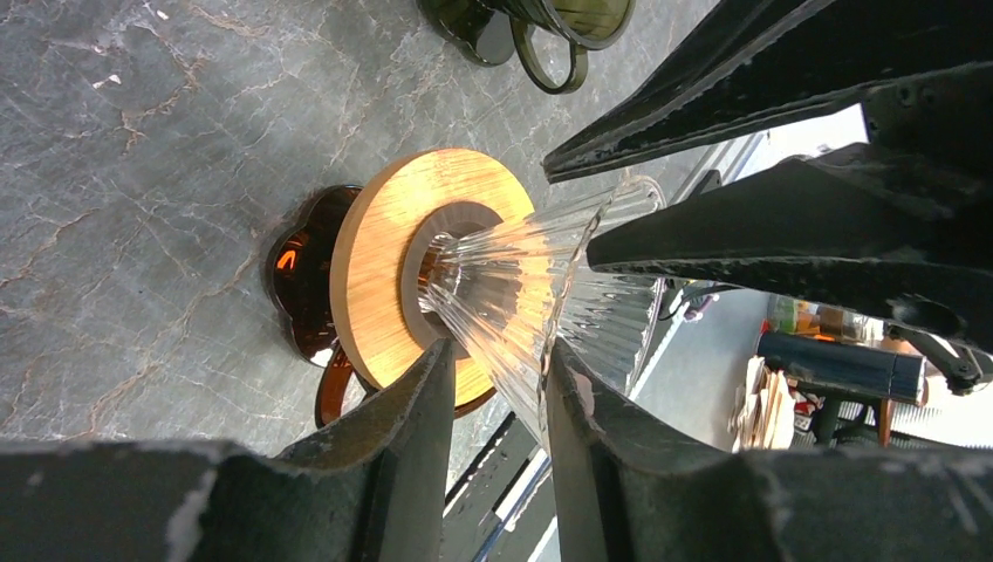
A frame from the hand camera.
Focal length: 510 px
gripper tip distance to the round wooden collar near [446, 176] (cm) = 7
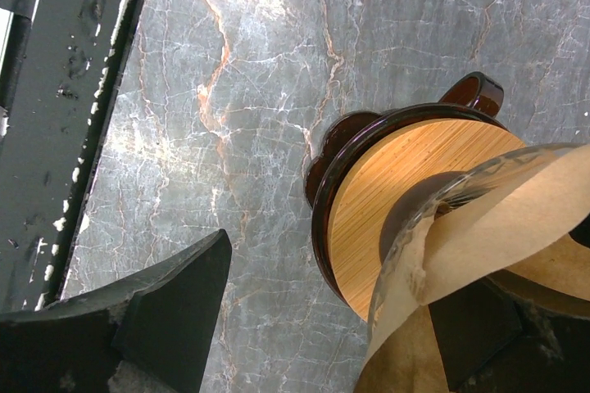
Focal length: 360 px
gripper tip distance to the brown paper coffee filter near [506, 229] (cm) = 8
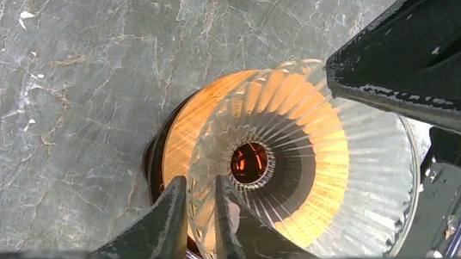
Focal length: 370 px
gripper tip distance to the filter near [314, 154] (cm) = 7
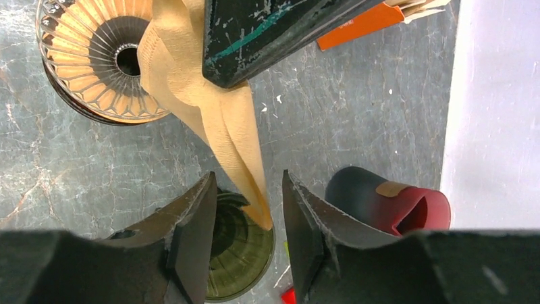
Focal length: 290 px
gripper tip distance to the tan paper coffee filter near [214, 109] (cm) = 5
